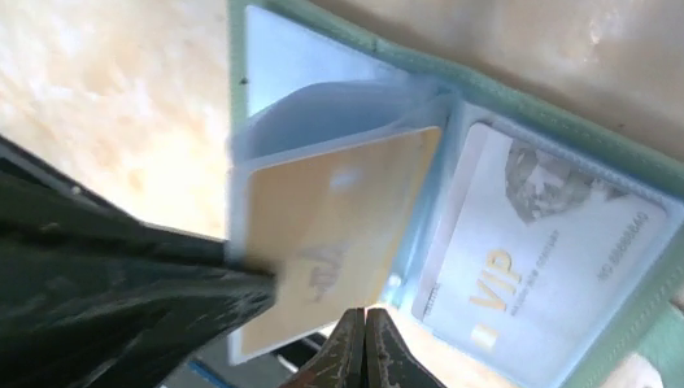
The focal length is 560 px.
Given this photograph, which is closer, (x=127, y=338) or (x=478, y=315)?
(x=127, y=338)

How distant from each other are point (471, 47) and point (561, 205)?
4.8 centimetres

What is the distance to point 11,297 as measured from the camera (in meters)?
0.10

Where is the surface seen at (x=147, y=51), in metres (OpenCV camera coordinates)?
(-0.078, -0.057, 0.237)

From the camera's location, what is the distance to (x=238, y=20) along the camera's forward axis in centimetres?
19.8

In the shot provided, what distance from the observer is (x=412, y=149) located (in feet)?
0.50

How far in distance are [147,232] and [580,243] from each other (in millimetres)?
110

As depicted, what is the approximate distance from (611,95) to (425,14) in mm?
54

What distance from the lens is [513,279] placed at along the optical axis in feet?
0.55

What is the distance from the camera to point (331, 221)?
154 millimetres

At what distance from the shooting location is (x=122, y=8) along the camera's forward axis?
0.767ft

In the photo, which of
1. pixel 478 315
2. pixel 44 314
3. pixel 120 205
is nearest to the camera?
pixel 44 314

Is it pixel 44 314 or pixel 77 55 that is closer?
pixel 44 314

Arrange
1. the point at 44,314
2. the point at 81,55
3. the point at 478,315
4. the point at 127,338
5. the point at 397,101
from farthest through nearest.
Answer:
the point at 81,55, the point at 478,315, the point at 397,101, the point at 127,338, the point at 44,314

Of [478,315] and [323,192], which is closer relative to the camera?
[323,192]

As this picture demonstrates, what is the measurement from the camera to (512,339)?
17.9 centimetres

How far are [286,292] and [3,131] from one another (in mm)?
287

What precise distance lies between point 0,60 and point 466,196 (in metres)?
0.28

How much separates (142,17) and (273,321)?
0.443 feet

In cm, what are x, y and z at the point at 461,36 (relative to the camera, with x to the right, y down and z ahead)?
(3.2, -4.2, 15.2)

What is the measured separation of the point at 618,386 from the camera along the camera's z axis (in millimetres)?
172

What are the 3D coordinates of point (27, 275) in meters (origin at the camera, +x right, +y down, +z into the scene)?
(-0.055, 0.015, 0.101)

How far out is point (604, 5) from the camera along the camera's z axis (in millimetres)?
127
